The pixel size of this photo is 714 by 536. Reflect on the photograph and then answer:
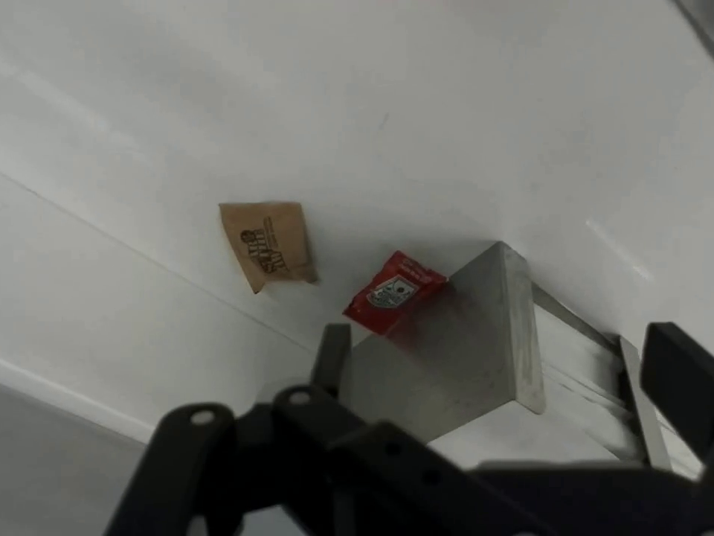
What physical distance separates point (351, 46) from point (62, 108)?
15.8 centimetres

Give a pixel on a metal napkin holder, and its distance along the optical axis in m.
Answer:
(438, 358), 0.299 m

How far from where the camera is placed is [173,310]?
36.0 cm

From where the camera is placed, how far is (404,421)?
0.293 meters

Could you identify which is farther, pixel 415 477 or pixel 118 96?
pixel 118 96

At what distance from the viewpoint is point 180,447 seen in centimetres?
10.1

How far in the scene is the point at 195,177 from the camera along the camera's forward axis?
0.313 meters

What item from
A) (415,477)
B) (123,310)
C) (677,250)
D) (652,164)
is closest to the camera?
(415,477)

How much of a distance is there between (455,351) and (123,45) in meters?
0.222

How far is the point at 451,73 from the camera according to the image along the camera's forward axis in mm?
250

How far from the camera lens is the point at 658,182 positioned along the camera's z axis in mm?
270

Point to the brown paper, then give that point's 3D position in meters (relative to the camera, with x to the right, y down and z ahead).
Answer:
(270, 245), at (-0.051, -0.014, 0.332)

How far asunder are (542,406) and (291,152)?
0.180m

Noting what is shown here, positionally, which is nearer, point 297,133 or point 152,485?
point 152,485

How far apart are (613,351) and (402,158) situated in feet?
0.638

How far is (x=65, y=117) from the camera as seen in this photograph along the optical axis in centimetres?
29.9

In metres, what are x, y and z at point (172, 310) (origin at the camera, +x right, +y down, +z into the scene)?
(-0.118, 0.027, 0.359)

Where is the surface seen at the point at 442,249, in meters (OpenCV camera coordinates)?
(0.051, -0.011, 0.322)

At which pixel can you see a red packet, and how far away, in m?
(395, 292), 0.344 m

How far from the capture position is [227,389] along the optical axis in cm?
36.1
